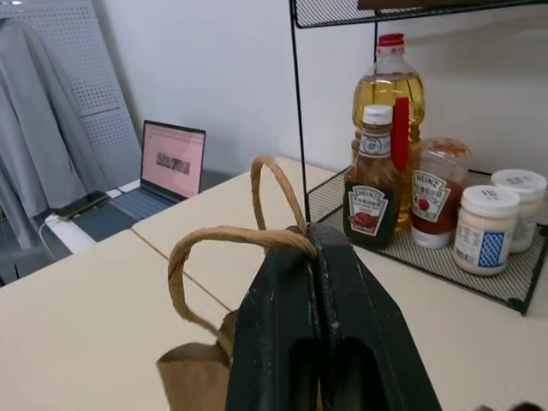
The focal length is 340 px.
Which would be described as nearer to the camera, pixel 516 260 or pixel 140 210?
pixel 516 260

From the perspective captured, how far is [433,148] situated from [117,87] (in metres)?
1.258

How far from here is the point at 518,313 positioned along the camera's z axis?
36.5cm

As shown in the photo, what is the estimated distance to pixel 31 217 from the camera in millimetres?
1165

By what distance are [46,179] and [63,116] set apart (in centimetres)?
22.5

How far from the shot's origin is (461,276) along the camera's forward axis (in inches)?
16.51

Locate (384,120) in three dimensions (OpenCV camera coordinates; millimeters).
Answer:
(140, -102, 411)

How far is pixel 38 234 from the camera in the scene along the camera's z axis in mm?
1230

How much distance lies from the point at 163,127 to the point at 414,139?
79.3cm

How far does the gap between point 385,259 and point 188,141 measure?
0.683m

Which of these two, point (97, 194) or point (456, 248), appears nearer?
point (456, 248)

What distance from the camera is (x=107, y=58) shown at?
125.4 cm

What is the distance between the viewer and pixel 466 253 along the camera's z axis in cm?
41.0

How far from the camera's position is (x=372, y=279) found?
0.232 ft

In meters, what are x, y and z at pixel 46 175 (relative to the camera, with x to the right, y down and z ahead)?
(-0.767, -0.097, 1.148)

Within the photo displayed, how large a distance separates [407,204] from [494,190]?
11.0 centimetres

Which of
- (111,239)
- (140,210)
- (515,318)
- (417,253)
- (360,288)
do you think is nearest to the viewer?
(360,288)

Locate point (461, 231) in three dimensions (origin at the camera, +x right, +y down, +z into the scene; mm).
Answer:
(234, 34, 409)

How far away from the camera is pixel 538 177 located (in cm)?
41.1

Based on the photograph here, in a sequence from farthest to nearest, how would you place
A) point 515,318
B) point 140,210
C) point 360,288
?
point 140,210
point 515,318
point 360,288

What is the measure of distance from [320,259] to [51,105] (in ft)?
4.455

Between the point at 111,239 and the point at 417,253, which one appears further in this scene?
the point at 111,239

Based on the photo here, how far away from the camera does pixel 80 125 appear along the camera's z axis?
1.221m
